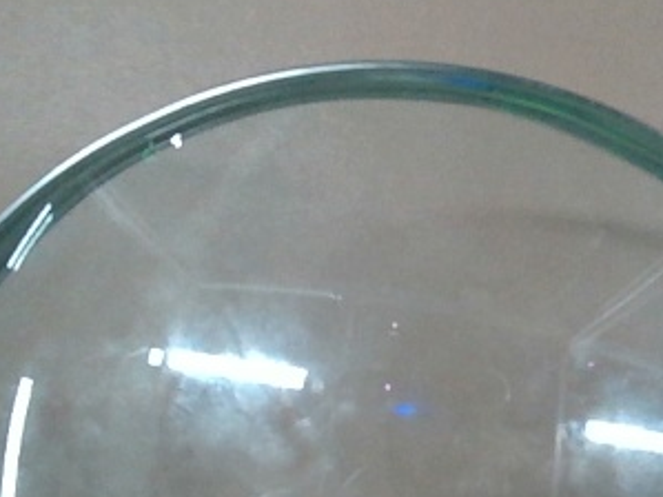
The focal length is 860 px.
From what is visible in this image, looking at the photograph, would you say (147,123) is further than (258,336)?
No

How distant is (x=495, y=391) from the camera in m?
0.28

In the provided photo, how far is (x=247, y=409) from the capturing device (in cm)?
27.5

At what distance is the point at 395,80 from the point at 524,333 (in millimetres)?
124

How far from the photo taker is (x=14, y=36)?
0.35 m

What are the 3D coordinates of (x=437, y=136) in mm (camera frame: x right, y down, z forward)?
(37, -38, 299)

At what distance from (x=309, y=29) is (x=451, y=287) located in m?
0.12

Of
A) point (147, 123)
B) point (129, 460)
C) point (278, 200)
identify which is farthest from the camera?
point (278, 200)

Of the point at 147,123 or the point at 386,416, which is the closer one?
the point at 147,123

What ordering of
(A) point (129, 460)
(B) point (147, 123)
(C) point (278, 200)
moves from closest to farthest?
(B) point (147, 123), (A) point (129, 460), (C) point (278, 200)

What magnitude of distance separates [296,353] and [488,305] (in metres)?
0.07

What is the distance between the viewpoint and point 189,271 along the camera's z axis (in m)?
0.27

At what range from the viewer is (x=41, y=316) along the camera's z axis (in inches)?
8.93

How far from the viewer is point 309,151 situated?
298 mm

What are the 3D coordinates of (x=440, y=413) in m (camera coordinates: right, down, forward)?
(0.036, 0.054, 0.279)

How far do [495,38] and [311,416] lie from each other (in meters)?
0.16

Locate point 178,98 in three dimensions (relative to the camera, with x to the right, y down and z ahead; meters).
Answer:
(-0.057, -0.055, 0.343)

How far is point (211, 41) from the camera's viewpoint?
0.34m

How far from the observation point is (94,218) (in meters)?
0.24

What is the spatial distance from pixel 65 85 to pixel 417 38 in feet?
0.44

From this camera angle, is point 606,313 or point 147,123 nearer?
point 147,123

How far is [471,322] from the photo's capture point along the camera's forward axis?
280 millimetres

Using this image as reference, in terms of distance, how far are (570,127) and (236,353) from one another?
13.5 centimetres
